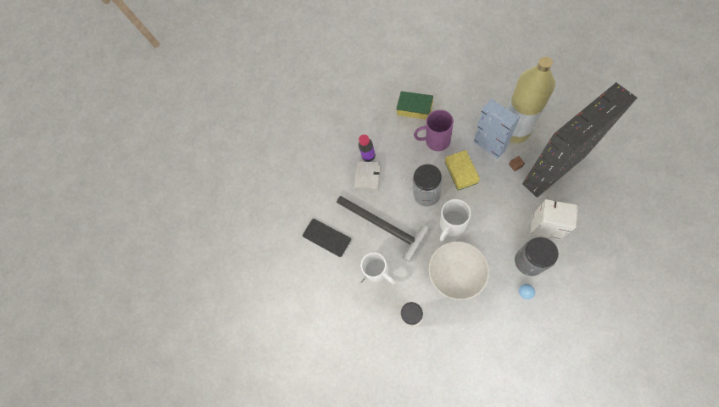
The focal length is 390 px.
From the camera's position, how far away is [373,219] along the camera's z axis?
3.742ft

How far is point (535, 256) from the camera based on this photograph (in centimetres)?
94.7

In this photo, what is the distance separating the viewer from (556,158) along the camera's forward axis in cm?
91.6

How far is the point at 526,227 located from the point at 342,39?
2.937ft

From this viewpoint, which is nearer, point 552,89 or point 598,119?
point 598,119

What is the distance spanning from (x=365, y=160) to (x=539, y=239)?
1.799 feet

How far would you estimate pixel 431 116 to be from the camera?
1.145 meters

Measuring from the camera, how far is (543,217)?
3.187 feet

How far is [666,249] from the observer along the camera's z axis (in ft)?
3.351

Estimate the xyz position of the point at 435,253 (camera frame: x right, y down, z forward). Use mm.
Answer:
(204, 133, 1057)

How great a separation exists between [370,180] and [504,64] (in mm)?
586

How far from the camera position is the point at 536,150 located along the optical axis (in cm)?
116.3

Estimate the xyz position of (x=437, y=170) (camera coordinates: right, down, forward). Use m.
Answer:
(0.205, -0.089, 1.042)

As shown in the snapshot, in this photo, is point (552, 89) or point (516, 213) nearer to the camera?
point (552, 89)

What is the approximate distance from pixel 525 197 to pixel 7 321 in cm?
162.6

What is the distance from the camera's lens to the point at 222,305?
1.148 m

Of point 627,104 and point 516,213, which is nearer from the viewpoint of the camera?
point 627,104
